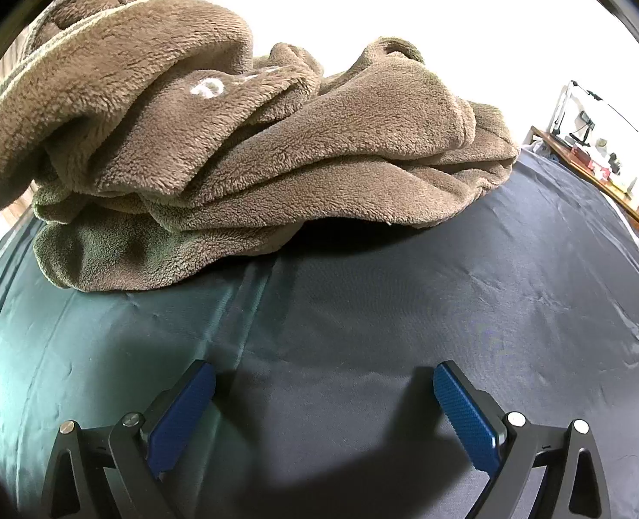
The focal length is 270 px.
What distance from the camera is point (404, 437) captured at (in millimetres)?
86

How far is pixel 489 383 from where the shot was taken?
0.10 metres

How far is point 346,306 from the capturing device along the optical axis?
0.12 meters

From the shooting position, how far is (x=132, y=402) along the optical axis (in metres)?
0.09

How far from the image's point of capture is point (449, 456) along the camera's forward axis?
0.258 ft

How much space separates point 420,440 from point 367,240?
10.9cm

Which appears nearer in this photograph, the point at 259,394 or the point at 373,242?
the point at 259,394

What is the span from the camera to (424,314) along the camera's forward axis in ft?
0.40

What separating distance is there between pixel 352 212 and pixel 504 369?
0.11 meters

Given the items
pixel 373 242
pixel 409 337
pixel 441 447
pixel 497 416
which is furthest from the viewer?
pixel 373 242

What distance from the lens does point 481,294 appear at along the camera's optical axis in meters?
0.13

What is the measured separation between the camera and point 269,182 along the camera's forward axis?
10.6 centimetres

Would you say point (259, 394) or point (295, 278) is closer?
point (259, 394)

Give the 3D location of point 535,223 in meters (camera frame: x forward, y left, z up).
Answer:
(0.171, -0.180, 0.036)

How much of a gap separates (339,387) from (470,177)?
152mm

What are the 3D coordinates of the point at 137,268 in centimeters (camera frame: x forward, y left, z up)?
(13.4, 10.8, -0.3)

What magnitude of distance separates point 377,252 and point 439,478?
0.12 meters

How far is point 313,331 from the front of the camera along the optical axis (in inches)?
4.65

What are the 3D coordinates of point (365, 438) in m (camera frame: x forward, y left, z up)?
(0.086, -0.018, -0.068)

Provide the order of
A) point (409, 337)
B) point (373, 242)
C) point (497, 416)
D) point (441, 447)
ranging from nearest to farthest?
point (497, 416) → point (441, 447) → point (409, 337) → point (373, 242)

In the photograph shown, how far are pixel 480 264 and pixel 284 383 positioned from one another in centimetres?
12.8

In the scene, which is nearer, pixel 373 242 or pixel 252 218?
pixel 252 218

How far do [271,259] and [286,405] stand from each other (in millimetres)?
79
